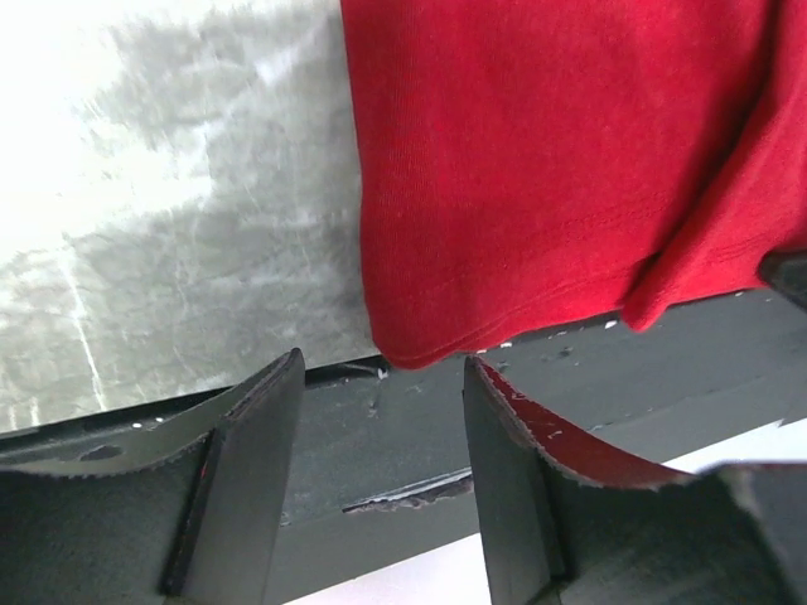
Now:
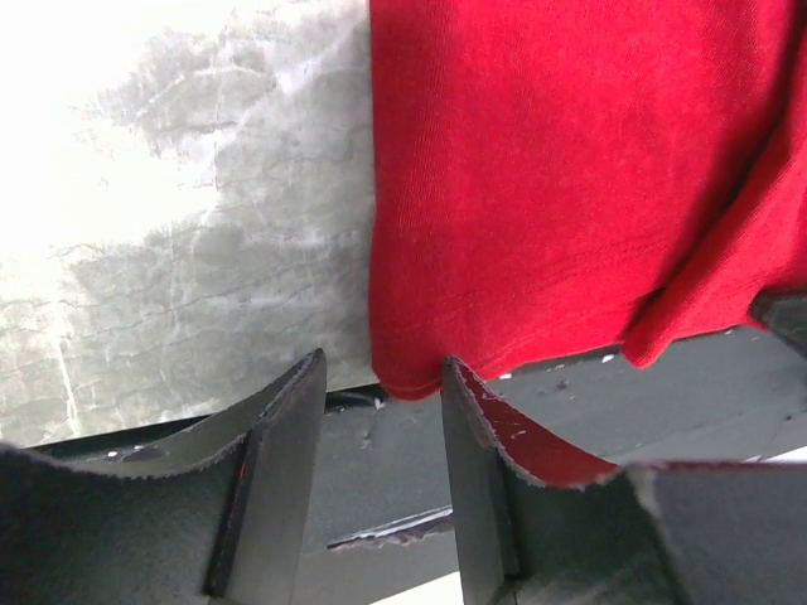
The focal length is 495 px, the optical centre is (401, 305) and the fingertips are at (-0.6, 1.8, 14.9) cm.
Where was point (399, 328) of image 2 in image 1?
[393, 301]
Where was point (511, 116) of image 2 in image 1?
[487, 89]
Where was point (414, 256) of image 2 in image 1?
[401, 231]
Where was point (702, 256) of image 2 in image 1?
[698, 218]
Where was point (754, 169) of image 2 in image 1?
[746, 128]
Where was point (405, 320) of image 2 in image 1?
[398, 293]
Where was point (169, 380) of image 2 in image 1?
[182, 356]
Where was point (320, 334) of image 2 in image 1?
[320, 310]
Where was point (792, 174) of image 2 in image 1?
[781, 129]
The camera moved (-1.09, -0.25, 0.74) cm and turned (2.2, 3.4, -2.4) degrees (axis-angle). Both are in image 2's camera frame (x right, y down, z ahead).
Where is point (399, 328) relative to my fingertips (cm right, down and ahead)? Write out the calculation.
Same point in image 1: (393, 301)
Lens distortion: small
Corrected for the turn = (393, 301) rotated by (-2.2, -3.4, 2.4) degrees = (363, 319)
Parallax in x = 363 − 399 = -36 px
Pixels from centre = 363 − 401 = -38 px
Depth = (focal length × move right − pixels from centre × move ahead) ÷ parallax = (495 × (-1.09) − (-38) × 0.74) ÷ (-36) = (-539.55 − (-28.12)) ÷ (-36) = -511.43 ÷ (-36) = 14.2 cm
Right of the camera = (x − centre x) × depth ÷ focal length = (399 − 401) × 14.2 ÷ 495 = -0.1 cm
Down from the camera = (y − centre y) × depth ÷ focal length = (328 − 305) × 14.2 ÷ 495 = 0.7 cm
From the fingertips = (right, down, depth) − fingertips = (-0.1, 0.7, 14.2) − (-0.6, 1.8, 14.9) = (0.5, -1.1, -0.7) cm
Would closing now pinch that exact spot? maybe
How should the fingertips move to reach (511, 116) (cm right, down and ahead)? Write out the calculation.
Same point in image 1: (487, 89)
Lens distortion: small
Corrected for the turn = (487, 89) rotated by (-2.2, -3.4, 2.4) degrees = (464, 116)
Parallax in x = 464 − 511 = -47 px
Pixels from centre = 464 − 401 = 63 px
Depth = (focal length × move right − pixels from centre × move ahead) ÷ parallax = (495 × (-1.09) − 63 × 0.74) ÷ (-47) = (-539.55 − 46.62) ÷ (-47) = -586.17 ÷ (-47) = 12.5 cm
Right of the camera = (x − centre x) × depth ÷ focal length = (511 − 401) × 12.5 ÷ 495 = 2.8 cm
Down from the camera = (y − centre y) × depth ÷ focal length = (116 − 305) × 12.5 ÷ 495 = -4.8 cm
From the fingertips = (right, down, depth) − fingertips = (2.8, -4.8, 12.5) − (-0.6, 1.8, 14.9) = (3.4, -6.6, -2.4) cm
Would closing now pinch that exact spot? no
